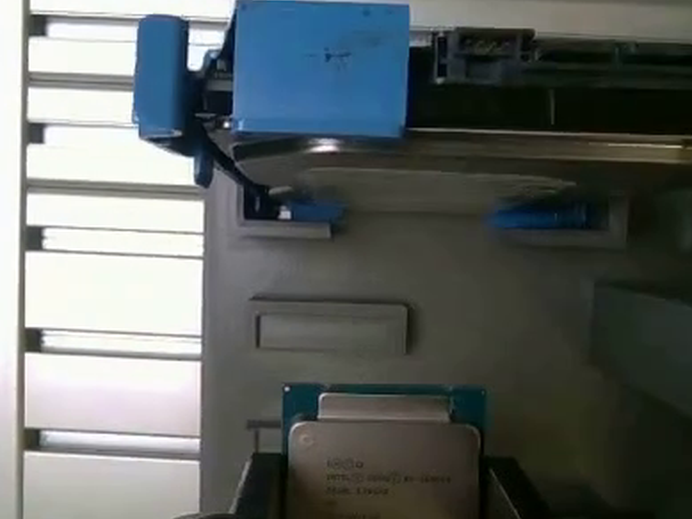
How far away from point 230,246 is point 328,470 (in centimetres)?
13.4

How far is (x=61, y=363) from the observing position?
0.267 meters

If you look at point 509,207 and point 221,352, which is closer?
point 509,207

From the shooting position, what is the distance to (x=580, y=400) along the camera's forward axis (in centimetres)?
26.1

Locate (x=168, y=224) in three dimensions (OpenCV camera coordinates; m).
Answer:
(-0.068, -0.013, 0.264)

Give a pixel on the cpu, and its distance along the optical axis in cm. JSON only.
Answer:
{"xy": [383, 498], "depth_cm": 13.8}

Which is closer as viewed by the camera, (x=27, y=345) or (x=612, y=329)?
(x=612, y=329)

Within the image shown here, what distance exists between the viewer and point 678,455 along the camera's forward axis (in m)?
0.261

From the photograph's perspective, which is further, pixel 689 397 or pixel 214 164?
pixel 689 397

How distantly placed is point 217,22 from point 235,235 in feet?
0.264

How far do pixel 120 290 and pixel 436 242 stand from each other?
0.121 m

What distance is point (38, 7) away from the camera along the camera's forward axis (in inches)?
10.25

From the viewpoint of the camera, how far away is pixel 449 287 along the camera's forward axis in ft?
0.851

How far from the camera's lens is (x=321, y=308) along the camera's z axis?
25.0 centimetres

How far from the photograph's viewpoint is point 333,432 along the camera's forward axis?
13.9 cm

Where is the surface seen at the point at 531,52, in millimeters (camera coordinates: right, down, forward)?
(28, -32, 109)

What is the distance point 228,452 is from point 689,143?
0.651 ft

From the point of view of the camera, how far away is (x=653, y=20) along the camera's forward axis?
0.263 meters
